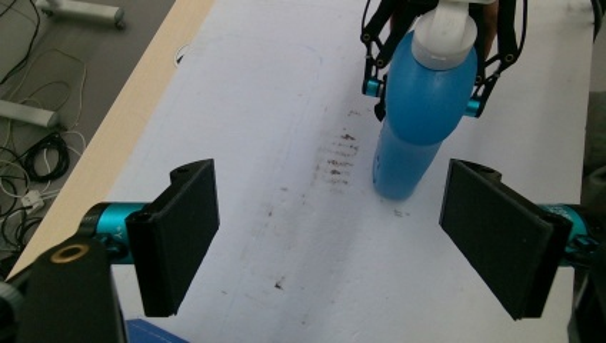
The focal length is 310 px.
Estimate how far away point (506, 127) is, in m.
0.343
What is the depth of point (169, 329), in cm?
31.9
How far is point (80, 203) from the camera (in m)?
0.406
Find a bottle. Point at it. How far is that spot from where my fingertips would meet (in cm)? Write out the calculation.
Where the fingertips would meet: at (329, 192), depth ≈ 11.4 cm
Bottle: at (435, 62), depth ≈ 17.1 cm
Forward = object depth - fingertip depth = 17.1 - 11.4 = 5.7 cm
Right of the fingertips ≈ 6.4 cm
Down from the fingertips ≈ -6.8 cm
Total distance = √(forward² + right² + down²) = √(5.7² + 6.4² + (-6.8)²) = 10.9 cm
